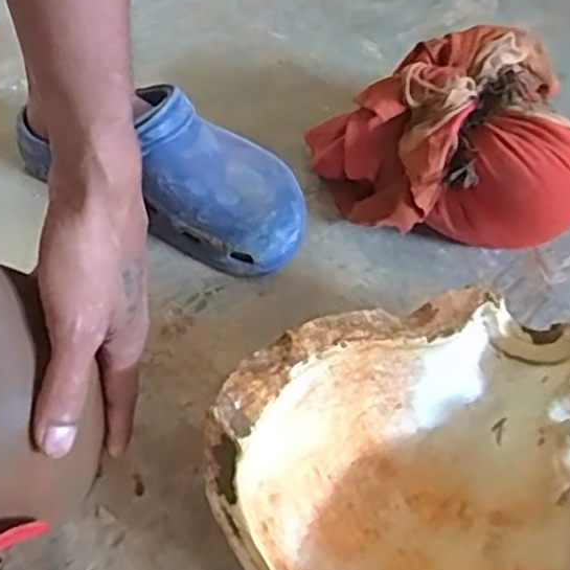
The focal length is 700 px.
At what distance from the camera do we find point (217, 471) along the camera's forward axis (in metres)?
0.361

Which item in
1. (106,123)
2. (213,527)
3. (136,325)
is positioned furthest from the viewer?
(213,527)

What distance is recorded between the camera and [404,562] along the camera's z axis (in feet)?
1.334

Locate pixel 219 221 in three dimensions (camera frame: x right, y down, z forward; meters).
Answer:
(-0.051, -0.049, 0.521)

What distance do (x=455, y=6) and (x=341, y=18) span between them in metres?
0.144

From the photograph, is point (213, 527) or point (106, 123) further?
point (213, 527)

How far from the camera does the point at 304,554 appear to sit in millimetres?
390

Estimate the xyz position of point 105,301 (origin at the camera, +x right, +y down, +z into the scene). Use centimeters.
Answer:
(-8.7, 0.7, 33.5)

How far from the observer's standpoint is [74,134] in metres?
0.315

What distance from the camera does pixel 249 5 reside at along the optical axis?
83.3 centimetres

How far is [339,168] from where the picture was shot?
0.590 metres

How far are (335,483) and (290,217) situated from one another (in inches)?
7.67

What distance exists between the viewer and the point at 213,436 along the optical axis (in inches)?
13.76

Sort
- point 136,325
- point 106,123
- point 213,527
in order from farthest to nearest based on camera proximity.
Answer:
point 213,527 → point 136,325 → point 106,123

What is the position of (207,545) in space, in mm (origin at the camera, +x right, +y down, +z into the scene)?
(-47, 147, 426)

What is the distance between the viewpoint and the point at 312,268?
21.98 inches

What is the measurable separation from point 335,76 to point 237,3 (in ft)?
0.695

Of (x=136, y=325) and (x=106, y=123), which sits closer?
(x=106, y=123)

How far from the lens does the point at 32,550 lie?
1.355 ft

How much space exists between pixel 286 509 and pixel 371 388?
0.086 m

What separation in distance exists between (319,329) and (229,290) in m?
0.153

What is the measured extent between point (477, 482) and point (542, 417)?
5.2cm
